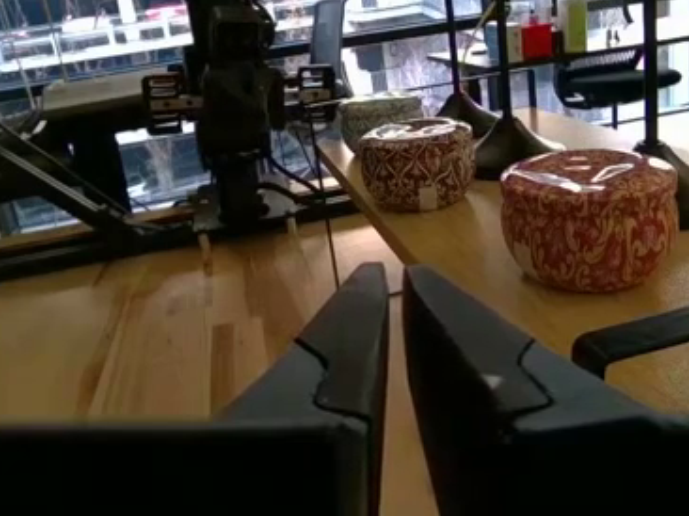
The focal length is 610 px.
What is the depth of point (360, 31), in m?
3.49
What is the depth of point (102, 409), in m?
0.46
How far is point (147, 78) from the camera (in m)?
0.57
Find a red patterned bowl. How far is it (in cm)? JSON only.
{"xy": [590, 219], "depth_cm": 21.0}
